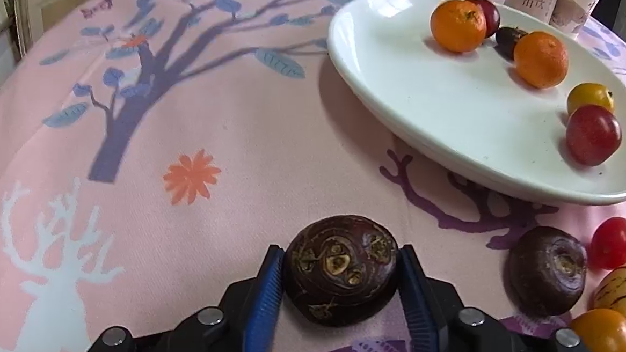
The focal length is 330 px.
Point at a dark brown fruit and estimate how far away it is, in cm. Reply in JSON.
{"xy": [340, 264], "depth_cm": 10.5}
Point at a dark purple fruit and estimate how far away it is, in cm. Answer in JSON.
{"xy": [507, 36], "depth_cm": 24.9}
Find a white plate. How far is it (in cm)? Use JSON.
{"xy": [465, 109], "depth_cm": 19.8}
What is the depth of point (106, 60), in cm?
23.7
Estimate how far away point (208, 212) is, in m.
0.146
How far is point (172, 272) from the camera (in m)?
0.125
